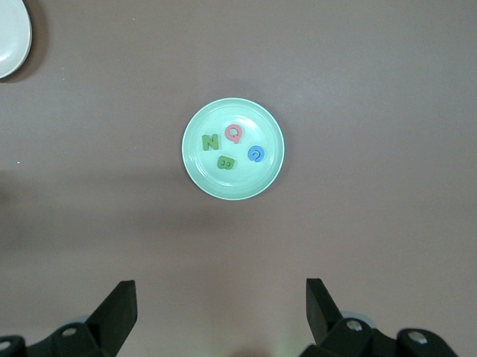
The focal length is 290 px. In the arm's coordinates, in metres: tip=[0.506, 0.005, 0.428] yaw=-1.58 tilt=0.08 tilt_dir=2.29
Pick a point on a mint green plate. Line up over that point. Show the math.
Mint green plate: pixel (232, 141)
Spot straight below the gripper: (244, 174)
Gap right in the picture: about -0.023 m
Gap up in the picture: about 0.066 m
Picture right, in the arm's axes = (cos(yaw), sin(yaw)) = (cos(-1.58), sin(-1.58)) = (-0.009, -1.000)
Picture up, in the arm's axes = (-sin(yaw), cos(yaw)) = (1.000, -0.009)
Move = gap right * picture right + gap up * picture up = -0.023 * (-0.009, -1.000) + 0.066 * (1.000, -0.009) = (0.066, 0.022) m
Goal = tip + move = (0.506, 0.005) + (0.066, 0.022) = (0.572, 0.027) m
Distance to move = sqrt(0.066^2 + 0.022^2) = 0.070 m
Already lined up (within 0.02 m)? 0.070 >= 0.02, so no
